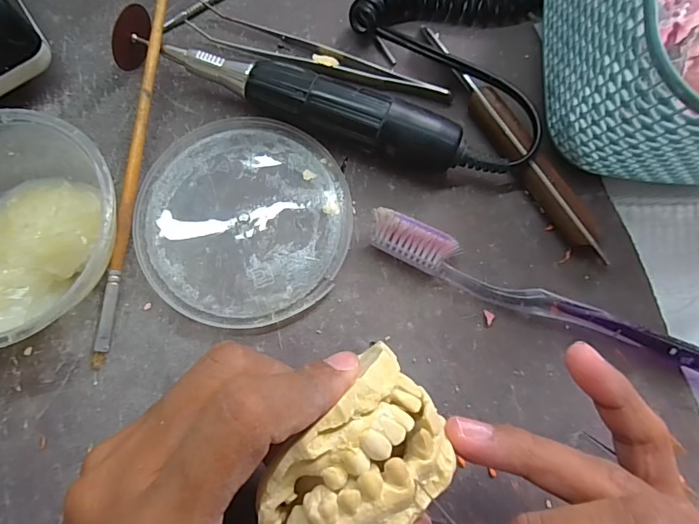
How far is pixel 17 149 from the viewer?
0.713ft

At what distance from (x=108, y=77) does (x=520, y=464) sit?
26.0 cm

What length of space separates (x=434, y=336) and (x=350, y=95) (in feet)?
0.39

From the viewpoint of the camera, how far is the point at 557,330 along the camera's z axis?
22.1 centimetres

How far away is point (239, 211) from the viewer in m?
0.22

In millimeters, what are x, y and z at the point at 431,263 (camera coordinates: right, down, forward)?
(37, 0, 212)

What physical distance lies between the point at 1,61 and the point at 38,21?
6.1 centimetres

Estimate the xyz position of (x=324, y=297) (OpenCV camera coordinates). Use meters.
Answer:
(-0.013, 0.016, 0.216)

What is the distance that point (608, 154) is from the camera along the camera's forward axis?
204mm

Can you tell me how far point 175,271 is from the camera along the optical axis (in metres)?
0.21

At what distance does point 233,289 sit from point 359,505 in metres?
0.11

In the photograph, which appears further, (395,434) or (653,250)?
(653,250)

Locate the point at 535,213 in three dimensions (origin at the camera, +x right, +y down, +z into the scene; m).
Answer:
(0.090, -0.025, 0.232)

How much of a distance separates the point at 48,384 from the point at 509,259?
224 mm

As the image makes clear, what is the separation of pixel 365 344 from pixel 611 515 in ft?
0.35

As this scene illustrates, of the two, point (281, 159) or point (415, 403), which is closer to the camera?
point (415, 403)

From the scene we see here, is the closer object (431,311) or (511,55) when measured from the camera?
(431,311)

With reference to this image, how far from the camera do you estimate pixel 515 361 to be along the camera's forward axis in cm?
21.7

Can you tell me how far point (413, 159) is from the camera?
21.6 cm

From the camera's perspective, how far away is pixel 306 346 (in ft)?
0.69

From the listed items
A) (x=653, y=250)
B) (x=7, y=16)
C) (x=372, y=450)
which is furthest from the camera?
(x=653, y=250)

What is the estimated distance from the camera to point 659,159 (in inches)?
7.74

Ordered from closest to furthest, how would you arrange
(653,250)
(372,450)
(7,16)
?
(372,450) → (7,16) → (653,250)
